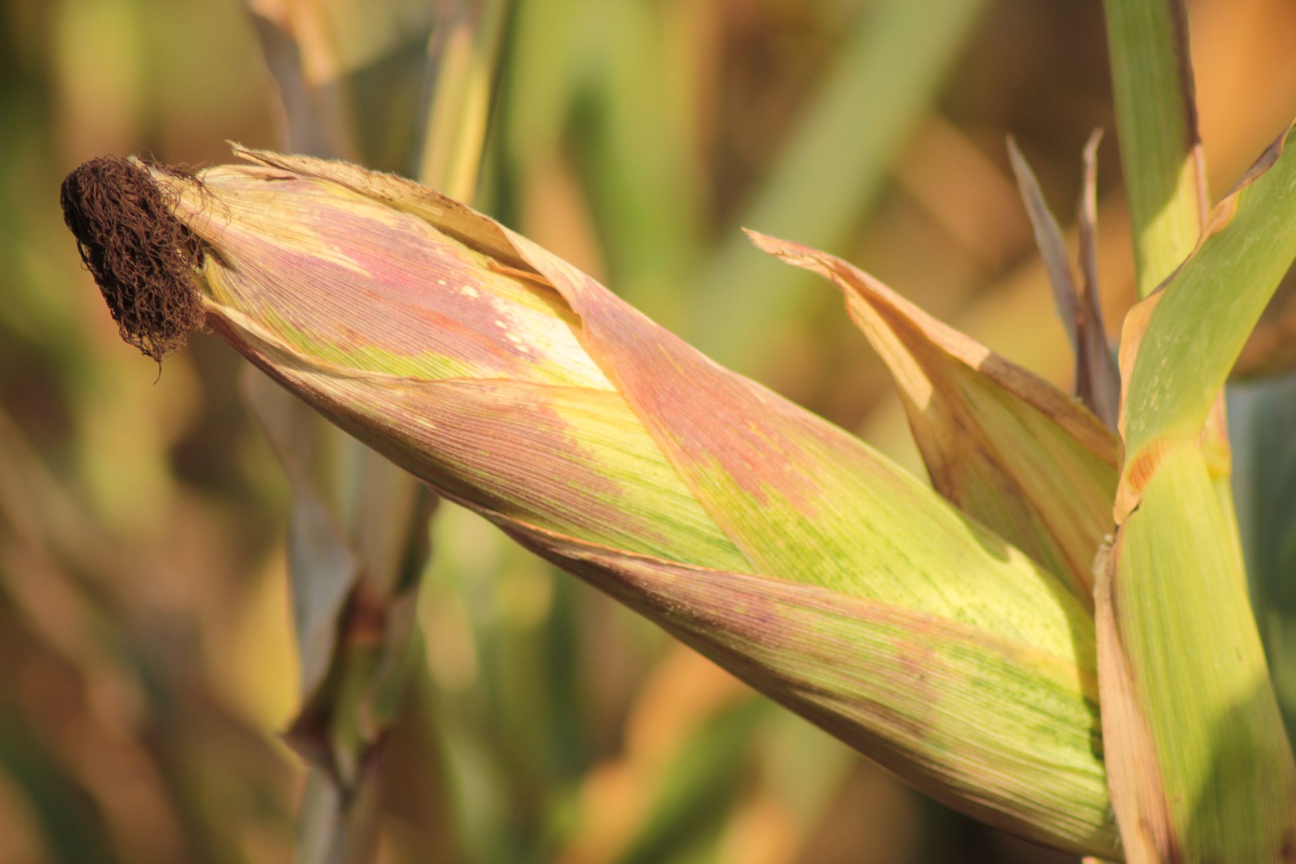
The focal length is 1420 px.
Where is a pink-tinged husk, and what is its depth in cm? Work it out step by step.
Position in the image: (665, 480)
Edge pixels: (166, 175), (1105, 790)
Size in pixels = √((1105 − 166)² + (790 − 175)²) = 1122 px
Real size ≈ 21.0 cm
Distance from the camera = focal length × real size / size in pixels = 1420 × 21.0 / 1122 = 26.6 cm
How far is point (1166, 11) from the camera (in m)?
0.276
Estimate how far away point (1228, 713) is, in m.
0.260
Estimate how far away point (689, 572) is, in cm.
26.1
